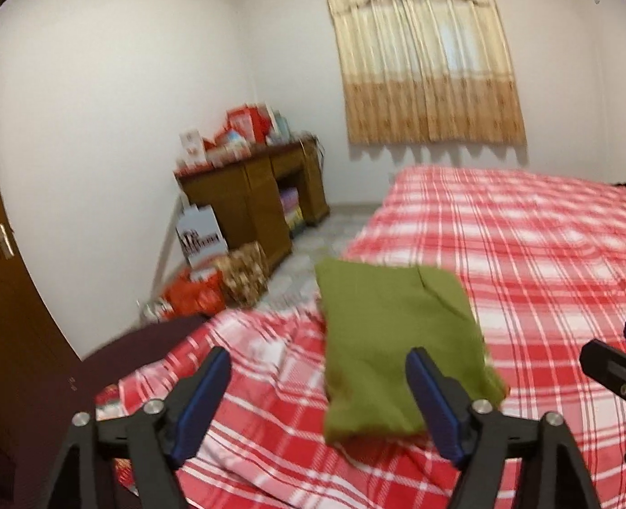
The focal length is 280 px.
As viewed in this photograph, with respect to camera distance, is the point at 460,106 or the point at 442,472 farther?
the point at 460,106

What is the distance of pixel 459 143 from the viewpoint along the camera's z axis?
1937mm

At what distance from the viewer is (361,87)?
2.00m

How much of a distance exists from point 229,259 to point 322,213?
1134 mm

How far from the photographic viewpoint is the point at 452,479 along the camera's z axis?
0.17 metres

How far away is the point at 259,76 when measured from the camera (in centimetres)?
232.0

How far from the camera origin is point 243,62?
7.159ft

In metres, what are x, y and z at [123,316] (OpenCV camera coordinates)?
(-1.149, 0.352, 1.365)

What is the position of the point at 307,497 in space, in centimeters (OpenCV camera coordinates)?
(-0.6, 20.3, 16.7)

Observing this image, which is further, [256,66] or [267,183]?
[256,66]

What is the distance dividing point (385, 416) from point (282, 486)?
0.12 meters

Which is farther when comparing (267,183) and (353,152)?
(353,152)

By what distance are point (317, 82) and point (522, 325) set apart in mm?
2498

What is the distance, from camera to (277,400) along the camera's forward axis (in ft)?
0.90

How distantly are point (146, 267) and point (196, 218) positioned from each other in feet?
1.55

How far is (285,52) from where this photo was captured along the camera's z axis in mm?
2111

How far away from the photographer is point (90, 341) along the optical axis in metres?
1.13
